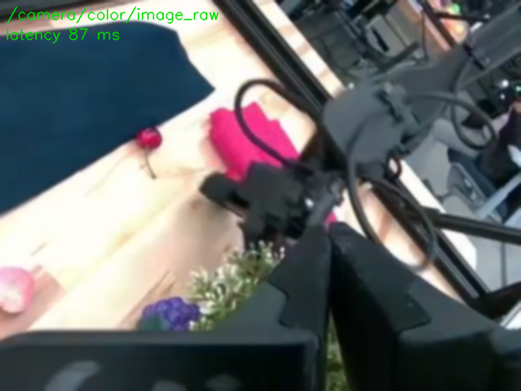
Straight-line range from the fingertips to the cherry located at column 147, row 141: 367 mm.
